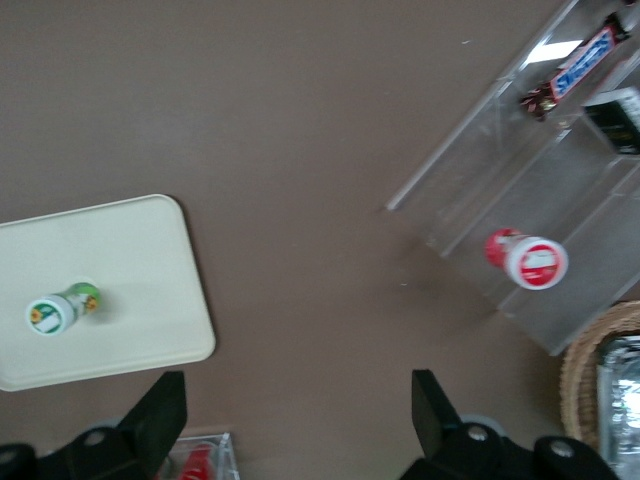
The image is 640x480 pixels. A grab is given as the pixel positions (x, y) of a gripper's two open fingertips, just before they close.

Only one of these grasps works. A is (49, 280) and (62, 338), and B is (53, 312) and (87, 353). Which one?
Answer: A

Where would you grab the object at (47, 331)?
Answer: [[45, 287], [75, 332]]

